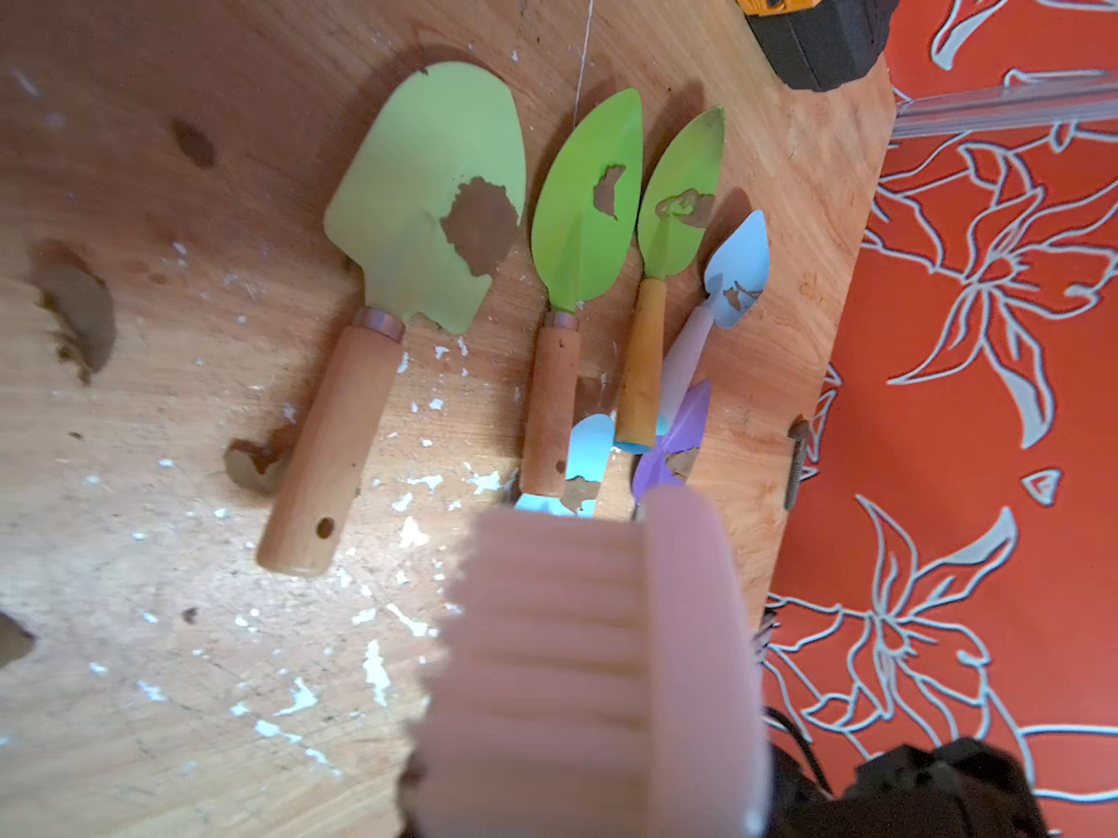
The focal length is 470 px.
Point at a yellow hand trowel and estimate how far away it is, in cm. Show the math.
Position in the image: (430, 196)
Endpoints: (277, 498), (497, 78)
Size in pixels = sqrt((497 - 277)^2 + (498 - 78)^2) = 474 px
Real size: about 17.5 cm
Distance from the camera = focal length * real size / size in pixels = 470 * 17.5 / 474 = 17.4 cm
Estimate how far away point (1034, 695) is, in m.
0.561
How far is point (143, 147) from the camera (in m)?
0.129
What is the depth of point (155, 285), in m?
0.137
